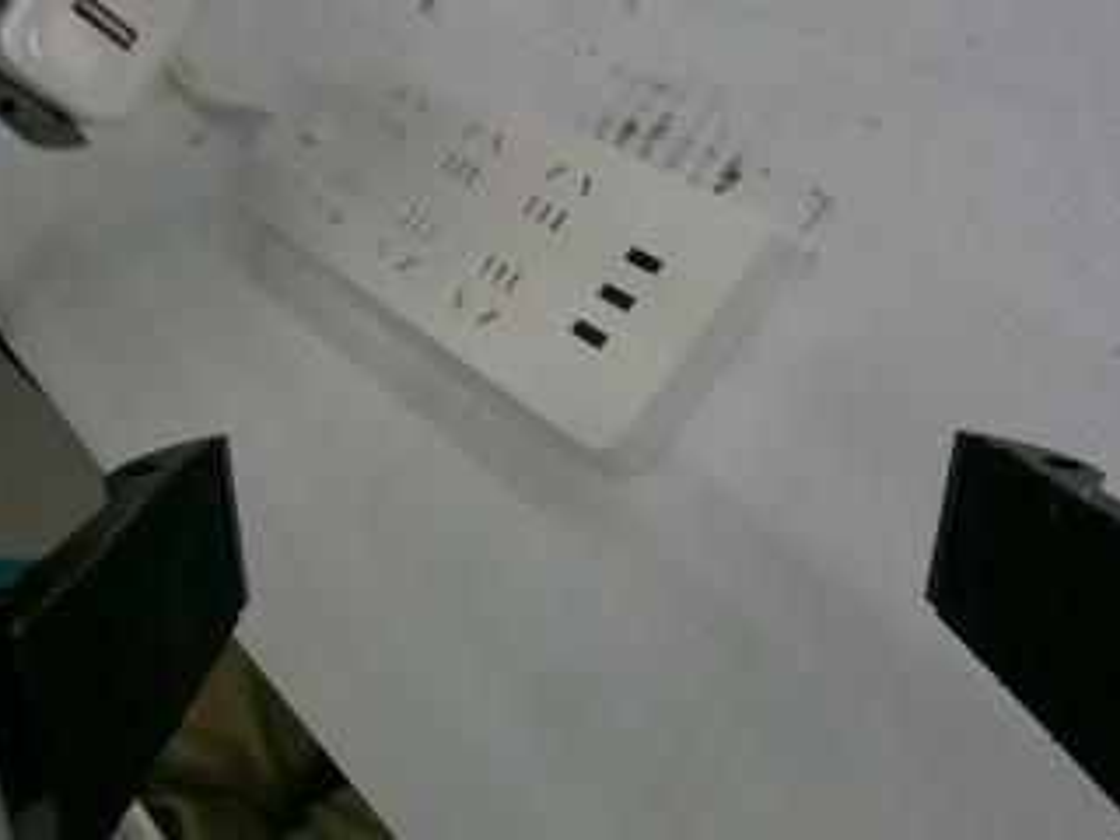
Operator: With a barrier placed midway between the power strip and the charger, which side of it in the image, left or right, would the arm reach to grab the charger?
Robot: Left.
Operator: Would it be false to say the power strip is to the left of the charger from the camera's view?
Robot: Yes.
Operator: If you read the image row by row starting at the top edge, which of the charger or the power strip comes up first?
Robot: The charger.
Operator: Moving the charger and the power strip only sideways so that one eclipses the other as seen from the camera, which does the eclipsing, the charger or the power strip?
Robot: The charger.
Operator: Would the charger take up less of the picture if it were relocated to the power strip's position?
Robot: Yes.
